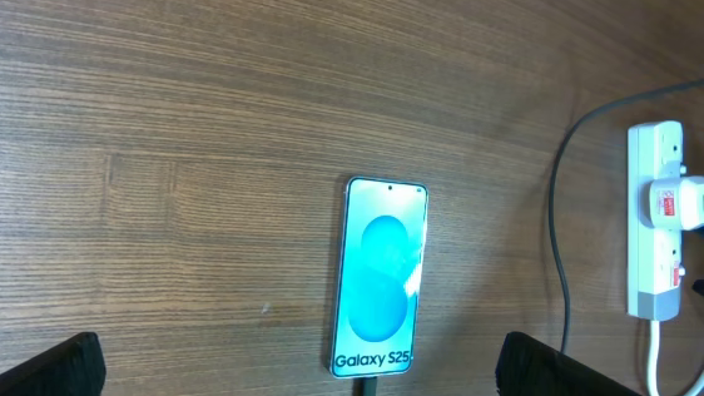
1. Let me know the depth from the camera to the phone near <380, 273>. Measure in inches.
approximately 11.9 inches
